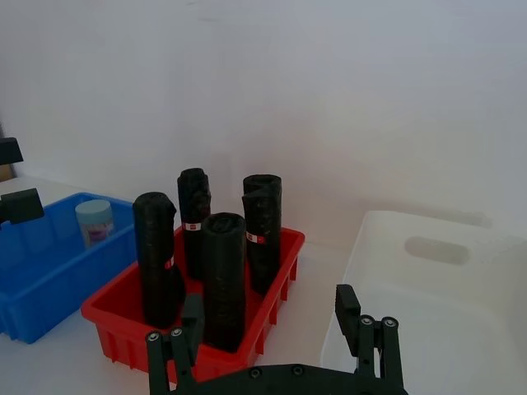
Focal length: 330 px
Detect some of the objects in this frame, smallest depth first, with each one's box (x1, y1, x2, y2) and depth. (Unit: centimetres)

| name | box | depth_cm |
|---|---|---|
| black plastic bag roll | [202, 212, 245, 352] | 28.7 |
| red plastic basket | [82, 228, 305, 383] | 35.4 |
| black plastic bag roll | [133, 192, 185, 328] | 35.8 |
| black plastic bag roll | [242, 174, 282, 295] | 38.2 |
| black plastic bag roll | [177, 168, 211, 280] | 41.2 |
| white plastic bin | [321, 211, 527, 395] | 42.2 |
| blue plastic bin | [0, 193, 137, 343] | 47.8 |
| small jar | [75, 199, 114, 249] | 48.0 |

